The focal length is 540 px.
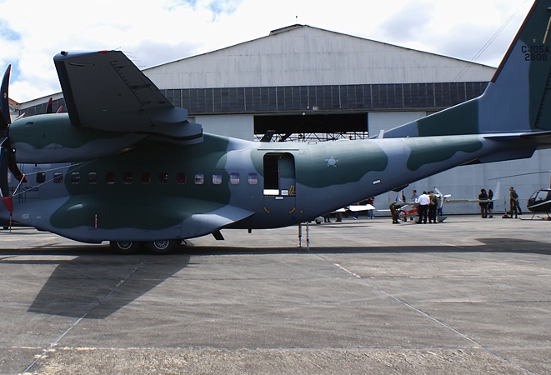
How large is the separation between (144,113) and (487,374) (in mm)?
9497

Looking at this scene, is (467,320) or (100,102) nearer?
(467,320)

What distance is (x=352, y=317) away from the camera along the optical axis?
7.58 m

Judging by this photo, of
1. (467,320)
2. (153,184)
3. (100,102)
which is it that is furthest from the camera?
(153,184)

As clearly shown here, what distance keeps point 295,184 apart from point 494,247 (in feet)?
20.1

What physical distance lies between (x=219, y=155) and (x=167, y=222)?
2.57 meters

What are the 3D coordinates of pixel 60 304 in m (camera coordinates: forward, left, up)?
(8.11, 3.29, -1.80)

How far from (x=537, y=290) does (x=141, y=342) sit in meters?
6.94

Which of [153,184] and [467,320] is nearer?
[467,320]

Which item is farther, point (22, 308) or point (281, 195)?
point (281, 195)

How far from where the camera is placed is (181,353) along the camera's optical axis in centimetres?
578

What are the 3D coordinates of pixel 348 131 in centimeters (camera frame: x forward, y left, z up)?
(4912, -639, 506)

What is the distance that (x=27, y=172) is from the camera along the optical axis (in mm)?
14855

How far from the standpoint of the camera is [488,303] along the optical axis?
8641 mm

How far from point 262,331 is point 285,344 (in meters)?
0.64

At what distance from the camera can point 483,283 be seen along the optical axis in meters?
10.4

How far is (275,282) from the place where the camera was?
1039cm

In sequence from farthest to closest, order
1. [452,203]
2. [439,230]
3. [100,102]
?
[452,203] > [439,230] > [100,102]

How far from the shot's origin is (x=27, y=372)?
5.03 meters

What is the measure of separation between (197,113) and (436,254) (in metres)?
25.5

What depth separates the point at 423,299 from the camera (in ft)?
29.3

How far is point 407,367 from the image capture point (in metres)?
5.54

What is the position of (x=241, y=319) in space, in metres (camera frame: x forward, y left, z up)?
(7.40, 0.47, -1.78)
